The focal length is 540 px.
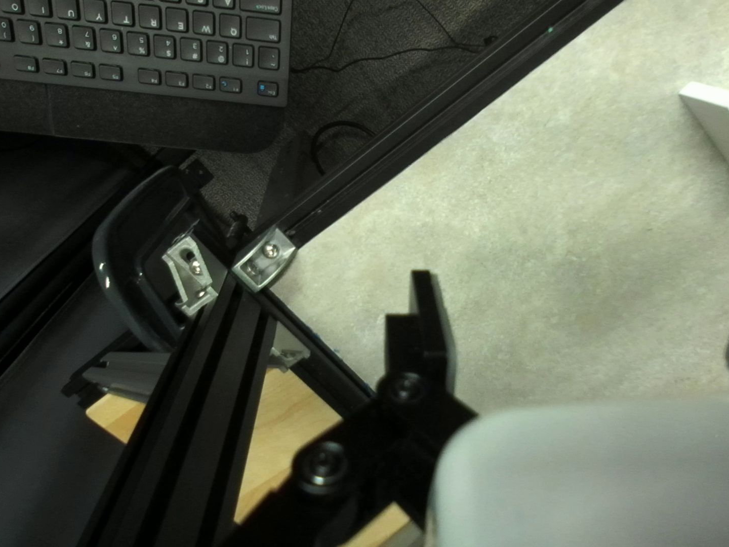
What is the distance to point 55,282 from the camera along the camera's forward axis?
2.332 feet

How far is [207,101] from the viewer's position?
0.424 metres

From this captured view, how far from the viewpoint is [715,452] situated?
72mm

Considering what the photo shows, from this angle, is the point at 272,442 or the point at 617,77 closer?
the point at 617,77

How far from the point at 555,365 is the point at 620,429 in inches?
11.69

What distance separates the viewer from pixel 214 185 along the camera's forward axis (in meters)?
1.248

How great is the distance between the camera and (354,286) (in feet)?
1.058

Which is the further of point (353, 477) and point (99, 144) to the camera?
point (99, 144)

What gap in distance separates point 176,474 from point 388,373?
0.109 m

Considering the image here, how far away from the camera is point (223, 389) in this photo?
9.06 inches

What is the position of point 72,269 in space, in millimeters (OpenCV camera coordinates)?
(-405, -5, 750)

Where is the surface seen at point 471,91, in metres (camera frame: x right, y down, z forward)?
(0.055, -0.093, 0.277)

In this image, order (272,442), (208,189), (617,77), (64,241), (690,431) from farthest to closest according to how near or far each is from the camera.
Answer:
(208,189) → (64,241) → (272,442) → (617,77) → (690,431)

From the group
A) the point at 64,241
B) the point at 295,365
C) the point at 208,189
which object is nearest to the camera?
the point at 295,365

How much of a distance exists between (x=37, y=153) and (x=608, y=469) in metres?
1.059

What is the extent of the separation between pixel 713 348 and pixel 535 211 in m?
0.166

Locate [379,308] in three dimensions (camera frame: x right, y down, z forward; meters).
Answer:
(0.009, 0.021, 0.330)

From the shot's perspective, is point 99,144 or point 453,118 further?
point 99,144

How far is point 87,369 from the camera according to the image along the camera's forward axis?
326 mm

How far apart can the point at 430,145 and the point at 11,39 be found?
1.085ft

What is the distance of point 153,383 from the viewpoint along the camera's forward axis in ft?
0.919

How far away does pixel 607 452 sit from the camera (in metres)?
0.073
